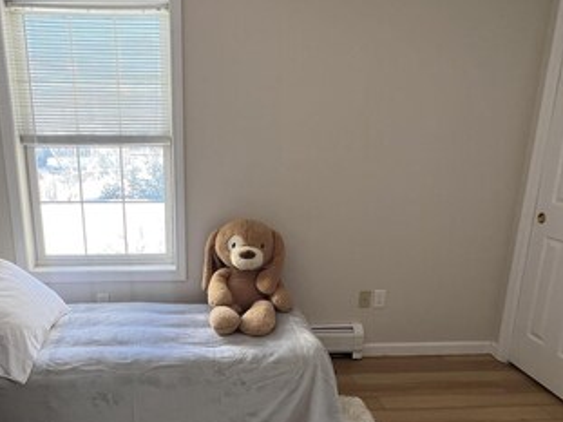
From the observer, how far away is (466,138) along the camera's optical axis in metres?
2.91

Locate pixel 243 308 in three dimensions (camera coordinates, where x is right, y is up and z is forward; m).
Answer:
(-0.22, -0.55, 2.50)

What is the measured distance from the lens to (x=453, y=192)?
295 cm

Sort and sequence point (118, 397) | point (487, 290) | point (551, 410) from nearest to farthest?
point (118, 397)
point (551, 410)
point (487, 290)

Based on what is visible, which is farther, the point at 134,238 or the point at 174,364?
the point at 134,238

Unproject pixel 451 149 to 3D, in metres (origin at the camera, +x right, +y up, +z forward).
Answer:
(0.95, 0.33, 2.91)

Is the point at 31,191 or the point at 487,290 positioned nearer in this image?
the point at 31,191

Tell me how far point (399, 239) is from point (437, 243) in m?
0.24

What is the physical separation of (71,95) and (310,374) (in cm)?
192

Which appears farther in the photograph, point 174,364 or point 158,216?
point 158,216

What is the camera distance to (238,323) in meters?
2.26

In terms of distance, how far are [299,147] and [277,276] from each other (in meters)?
0.75

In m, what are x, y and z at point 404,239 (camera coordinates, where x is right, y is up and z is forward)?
(0.72, -0.20, 2.95)

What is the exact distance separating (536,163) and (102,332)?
2.55m

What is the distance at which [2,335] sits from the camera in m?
1.78

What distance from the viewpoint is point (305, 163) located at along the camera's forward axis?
9.09ft

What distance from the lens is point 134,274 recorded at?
267 centimetres

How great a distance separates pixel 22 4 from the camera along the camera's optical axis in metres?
2.39

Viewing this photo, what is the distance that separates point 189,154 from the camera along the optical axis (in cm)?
262

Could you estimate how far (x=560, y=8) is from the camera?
9.16 ft

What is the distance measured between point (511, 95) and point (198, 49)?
177 centimetres

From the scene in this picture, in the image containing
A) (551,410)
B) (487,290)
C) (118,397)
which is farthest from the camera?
(487,290)

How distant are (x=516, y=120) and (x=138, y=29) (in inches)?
85.9
